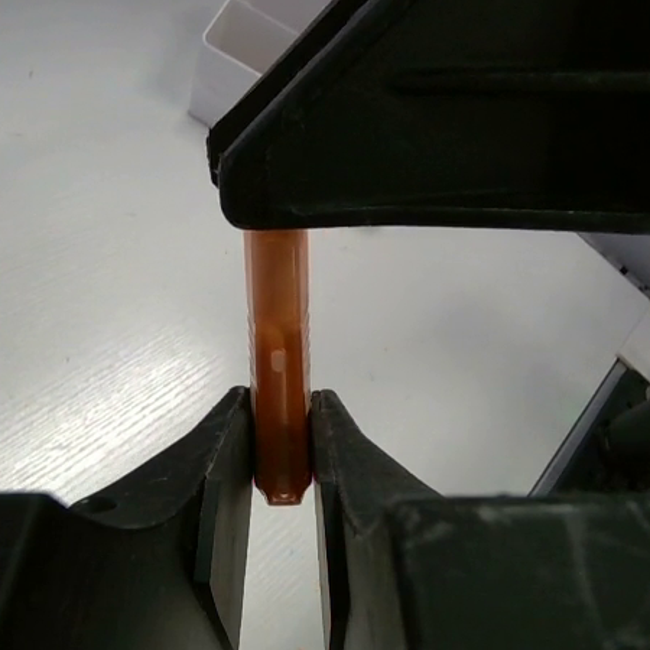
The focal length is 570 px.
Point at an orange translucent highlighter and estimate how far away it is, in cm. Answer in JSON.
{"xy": [275, 253], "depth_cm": 11.6}
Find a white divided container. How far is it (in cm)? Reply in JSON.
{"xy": [265, 15], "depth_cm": 46.4}
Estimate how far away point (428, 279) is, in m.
0.505
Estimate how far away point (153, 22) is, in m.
0.556
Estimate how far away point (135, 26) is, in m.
0.543
